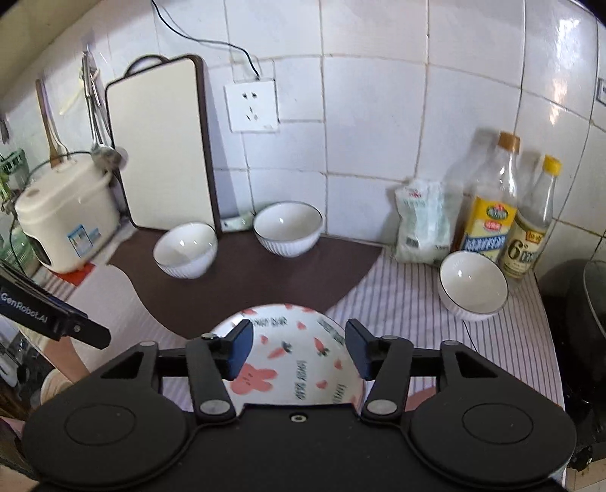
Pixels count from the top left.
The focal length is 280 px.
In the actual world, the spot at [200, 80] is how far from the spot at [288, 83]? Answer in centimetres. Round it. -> 15 cm
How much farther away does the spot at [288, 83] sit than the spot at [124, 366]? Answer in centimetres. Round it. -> 29 cm
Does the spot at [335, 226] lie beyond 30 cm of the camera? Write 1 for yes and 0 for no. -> 1
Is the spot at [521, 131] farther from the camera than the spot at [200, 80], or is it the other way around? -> the spot at [200, 80]
